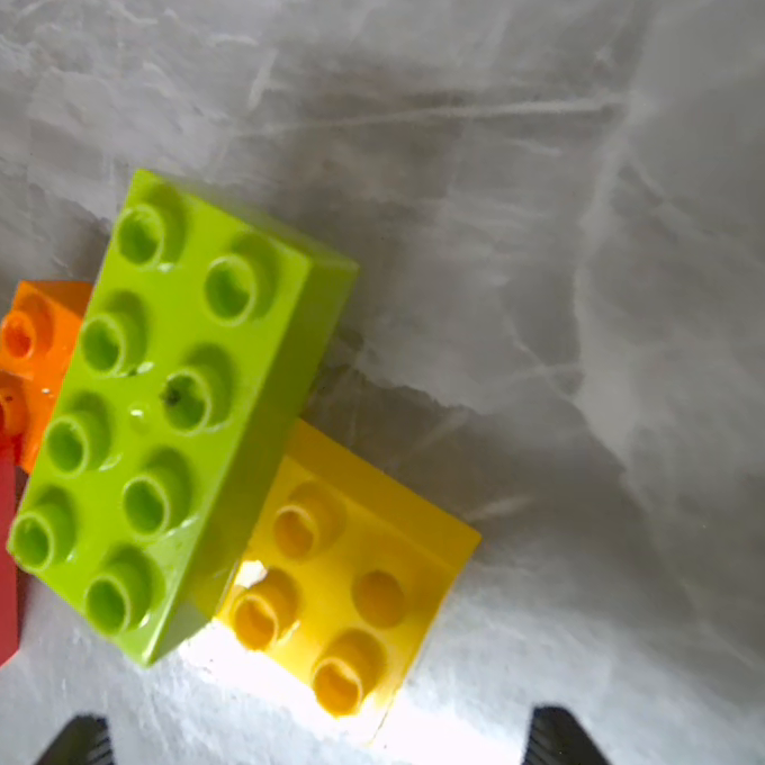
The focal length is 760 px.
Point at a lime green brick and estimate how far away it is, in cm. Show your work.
Location: (217, 299)
Edges: (86, 617), (251, 211)
Span in the image = sqrt((251 - 86)^2 + (617 - 211)^2) = 438 px
Physical span: about 6.3 cm
Depth = focal length * physical span / span in the image = 760 * 6.3 / 438 = 10.9 cm
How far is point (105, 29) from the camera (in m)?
0.161
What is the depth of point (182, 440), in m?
0.111
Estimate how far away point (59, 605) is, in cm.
17.2
